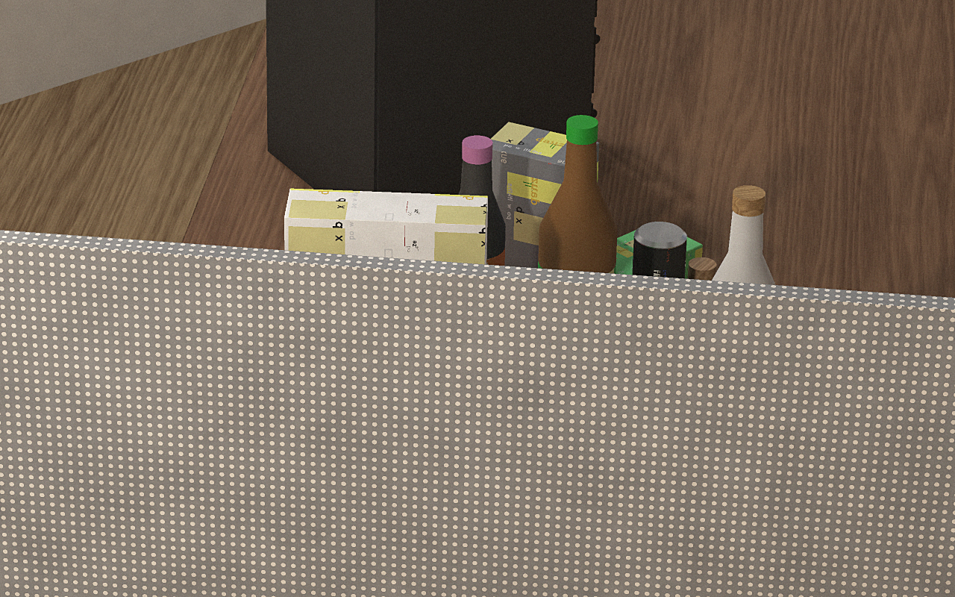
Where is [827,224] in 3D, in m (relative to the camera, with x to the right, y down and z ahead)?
(0.381, -0.081, 3.901)

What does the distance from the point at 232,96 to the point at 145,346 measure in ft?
9.981

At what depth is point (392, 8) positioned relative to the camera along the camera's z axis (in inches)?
146.78

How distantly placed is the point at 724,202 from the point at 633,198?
9.9 cm

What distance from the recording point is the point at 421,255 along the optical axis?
329.7 cm

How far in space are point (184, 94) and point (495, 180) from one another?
237.3 cm

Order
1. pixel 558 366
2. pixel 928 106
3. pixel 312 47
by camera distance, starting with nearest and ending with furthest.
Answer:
pixel 558 366 < pixel 312 47 < pixel 928 106

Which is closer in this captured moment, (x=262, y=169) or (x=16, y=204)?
(x=262, y=169)

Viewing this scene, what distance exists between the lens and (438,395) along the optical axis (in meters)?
2.955

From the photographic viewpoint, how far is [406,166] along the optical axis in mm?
3828

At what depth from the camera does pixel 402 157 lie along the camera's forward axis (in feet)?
12.534

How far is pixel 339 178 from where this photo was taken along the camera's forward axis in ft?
12.756

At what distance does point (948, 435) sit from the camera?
2919 millimetres

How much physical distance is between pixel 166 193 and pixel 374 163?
1899 millimetres

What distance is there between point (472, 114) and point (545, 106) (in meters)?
0.093

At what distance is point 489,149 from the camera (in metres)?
3.535

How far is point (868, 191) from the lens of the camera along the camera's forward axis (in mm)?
3971

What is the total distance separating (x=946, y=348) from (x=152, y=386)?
2.149 feet

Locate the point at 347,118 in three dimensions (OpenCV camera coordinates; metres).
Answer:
(-0.139, -0.193, 3.837)

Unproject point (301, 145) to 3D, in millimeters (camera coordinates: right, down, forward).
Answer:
(-193, -168, 3949)

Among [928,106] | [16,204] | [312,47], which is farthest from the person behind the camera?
[16,204]
